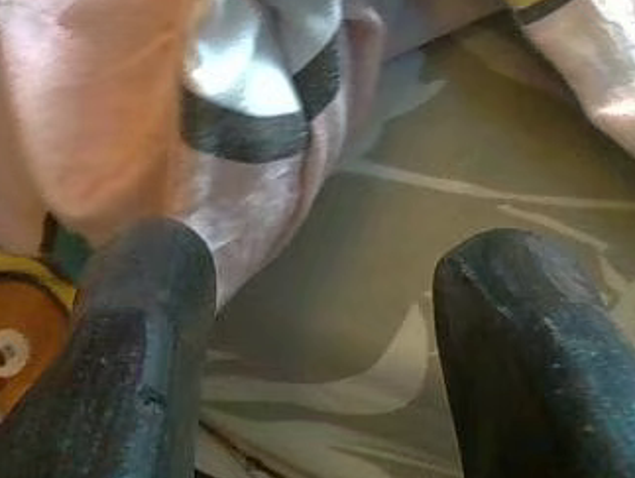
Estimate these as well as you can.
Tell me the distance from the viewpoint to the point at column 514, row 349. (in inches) 3
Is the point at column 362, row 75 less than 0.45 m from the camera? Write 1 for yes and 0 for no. 1
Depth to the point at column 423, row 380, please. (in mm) 224
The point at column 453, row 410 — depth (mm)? 101
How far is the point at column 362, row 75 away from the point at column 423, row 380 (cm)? 9
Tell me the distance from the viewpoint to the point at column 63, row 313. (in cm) 22
